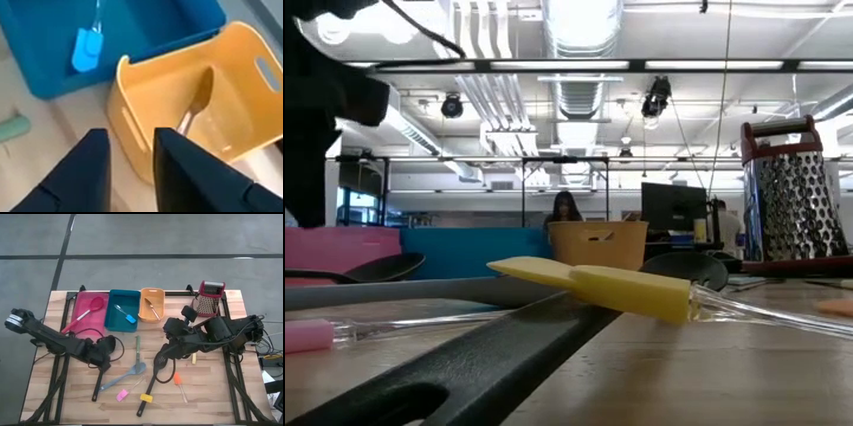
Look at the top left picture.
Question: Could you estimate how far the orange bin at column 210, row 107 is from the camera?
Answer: Approximately 57.4 centimetres

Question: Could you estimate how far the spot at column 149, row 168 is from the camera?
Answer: Approximately 46.5 centimetres

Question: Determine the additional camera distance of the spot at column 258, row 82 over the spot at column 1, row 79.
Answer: Approximately 7.9 centimetres

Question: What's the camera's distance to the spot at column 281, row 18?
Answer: Approximately 198.2 centimetres

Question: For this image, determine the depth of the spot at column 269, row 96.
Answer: Approximately 55.5 centimetres

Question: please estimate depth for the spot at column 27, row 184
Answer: Approximately 45.3 centimetres

